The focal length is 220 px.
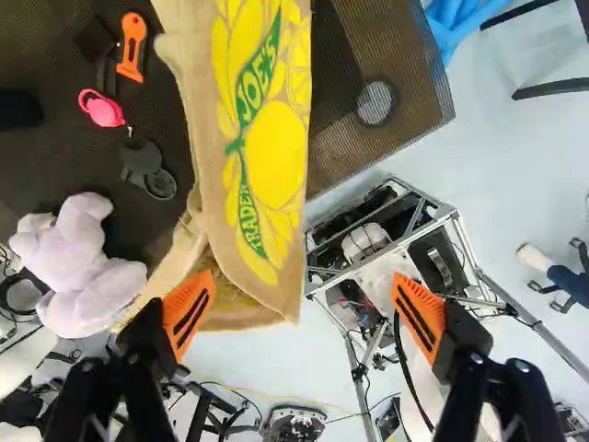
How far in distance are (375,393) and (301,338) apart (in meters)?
1.131

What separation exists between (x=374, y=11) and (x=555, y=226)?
176.9 cm

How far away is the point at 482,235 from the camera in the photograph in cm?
134.4

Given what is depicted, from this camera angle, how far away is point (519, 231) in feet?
4.386

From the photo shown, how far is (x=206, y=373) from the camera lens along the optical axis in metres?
1.895

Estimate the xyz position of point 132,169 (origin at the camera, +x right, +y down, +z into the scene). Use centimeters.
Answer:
(-36.7, -12.7, 46.6)

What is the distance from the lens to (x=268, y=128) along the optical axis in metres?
0.324

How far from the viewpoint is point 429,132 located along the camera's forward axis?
47.1cm

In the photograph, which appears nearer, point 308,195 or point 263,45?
point 263,45

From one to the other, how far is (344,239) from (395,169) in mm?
572

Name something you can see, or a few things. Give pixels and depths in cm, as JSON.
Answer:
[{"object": "bag", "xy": [272, 157], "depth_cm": 35.5}]

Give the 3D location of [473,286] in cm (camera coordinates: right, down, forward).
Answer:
(63.4, 21.5, 81.2)

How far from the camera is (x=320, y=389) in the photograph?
6.679 ft

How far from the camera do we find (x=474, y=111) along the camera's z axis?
1.050 meters

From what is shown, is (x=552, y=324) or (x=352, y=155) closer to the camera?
(x=352, y=155)

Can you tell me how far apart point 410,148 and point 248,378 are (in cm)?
217.6

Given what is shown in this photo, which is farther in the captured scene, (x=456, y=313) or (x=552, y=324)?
(x=552, y=324)

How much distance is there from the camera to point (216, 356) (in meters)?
1.802
